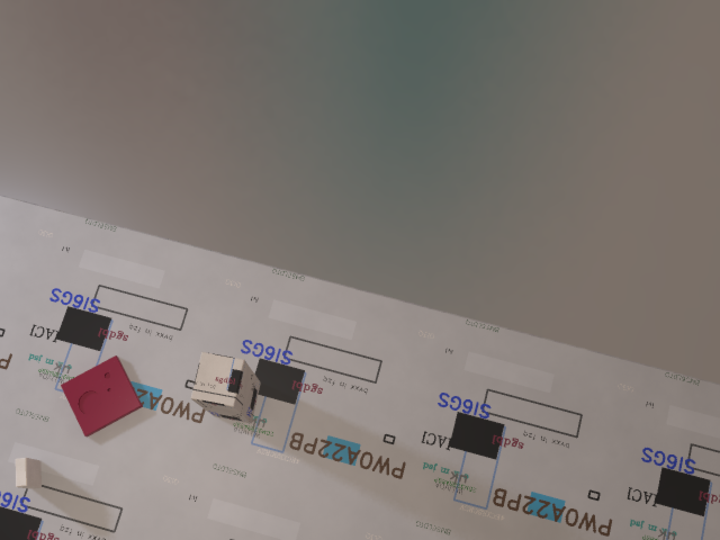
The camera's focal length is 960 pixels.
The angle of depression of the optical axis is 75 degrees.
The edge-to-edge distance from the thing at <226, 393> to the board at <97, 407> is 9 centimeters.
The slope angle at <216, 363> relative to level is 0 degrees.
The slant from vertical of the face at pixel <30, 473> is 2 degrees.
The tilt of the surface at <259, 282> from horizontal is 0 degrees.
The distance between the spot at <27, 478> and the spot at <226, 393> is 28 centimeters.
